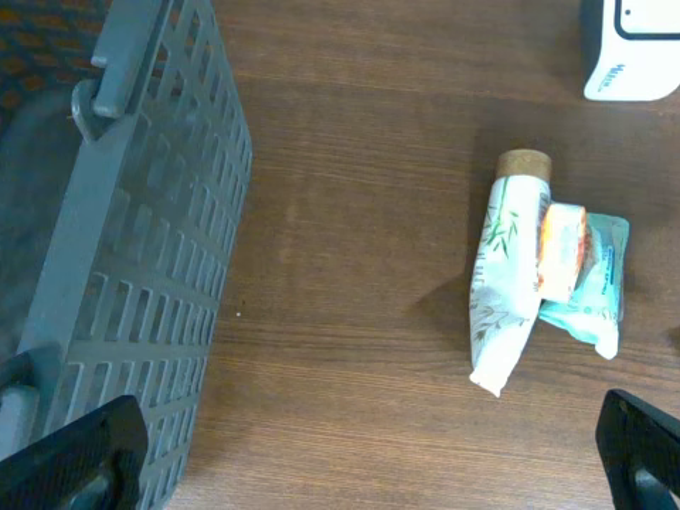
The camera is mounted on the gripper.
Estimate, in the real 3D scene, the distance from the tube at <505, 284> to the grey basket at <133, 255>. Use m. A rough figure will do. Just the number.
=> 0.27
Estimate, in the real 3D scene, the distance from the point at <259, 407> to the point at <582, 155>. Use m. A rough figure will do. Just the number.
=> 0.39
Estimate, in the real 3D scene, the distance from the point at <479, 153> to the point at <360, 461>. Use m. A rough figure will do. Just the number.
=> 0.31
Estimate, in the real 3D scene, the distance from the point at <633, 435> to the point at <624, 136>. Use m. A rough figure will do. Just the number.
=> 0.45
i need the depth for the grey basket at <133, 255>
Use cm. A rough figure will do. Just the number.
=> 23
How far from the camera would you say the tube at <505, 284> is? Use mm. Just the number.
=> 369
